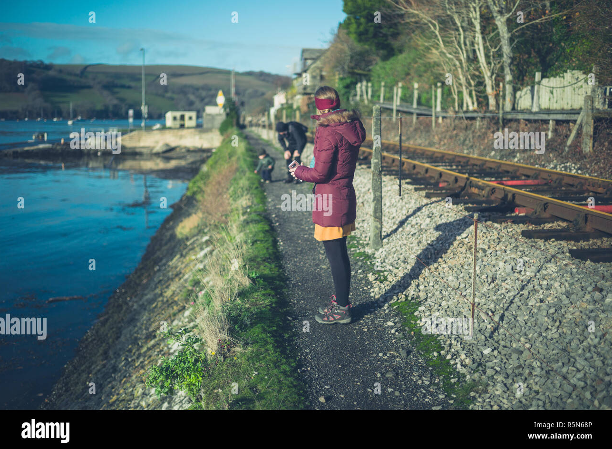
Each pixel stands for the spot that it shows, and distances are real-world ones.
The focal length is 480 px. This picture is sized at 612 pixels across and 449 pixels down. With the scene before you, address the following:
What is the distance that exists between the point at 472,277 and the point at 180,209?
19.4 m

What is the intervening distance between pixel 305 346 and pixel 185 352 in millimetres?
1276

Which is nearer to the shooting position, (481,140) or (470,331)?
(470,331)

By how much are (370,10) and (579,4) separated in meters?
26.4

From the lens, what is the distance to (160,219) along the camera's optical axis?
81.7 ft

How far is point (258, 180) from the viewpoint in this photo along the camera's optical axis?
1589 cm

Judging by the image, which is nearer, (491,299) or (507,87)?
(491,299)

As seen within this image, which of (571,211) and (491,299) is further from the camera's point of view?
(571,211)

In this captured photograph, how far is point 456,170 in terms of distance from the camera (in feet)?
38.8

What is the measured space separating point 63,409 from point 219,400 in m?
5.05

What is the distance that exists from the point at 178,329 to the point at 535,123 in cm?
1374

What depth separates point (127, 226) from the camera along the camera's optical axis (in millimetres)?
23465

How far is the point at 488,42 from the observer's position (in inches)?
758

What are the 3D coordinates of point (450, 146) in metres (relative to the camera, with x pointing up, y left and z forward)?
(3.04, -5.62, 18.70)

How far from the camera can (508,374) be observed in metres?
4.02

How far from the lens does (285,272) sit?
24.0ft

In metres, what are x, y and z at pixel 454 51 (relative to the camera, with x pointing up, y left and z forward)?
(7.91, -6.79, 21.97)

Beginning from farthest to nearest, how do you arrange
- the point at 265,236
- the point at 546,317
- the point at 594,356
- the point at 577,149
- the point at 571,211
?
the point at 577,149 > the point at 265,236 > the point at 571,211 > the point at 546,317 > the point at 594,356

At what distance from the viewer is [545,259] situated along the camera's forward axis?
18.4 ft

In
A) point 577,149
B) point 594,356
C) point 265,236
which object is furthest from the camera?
point 577,149

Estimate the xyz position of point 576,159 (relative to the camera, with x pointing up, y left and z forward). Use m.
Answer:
(1.68, -7.00, 12.47)

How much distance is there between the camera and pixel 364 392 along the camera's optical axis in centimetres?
412

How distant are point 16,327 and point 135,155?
194 ft
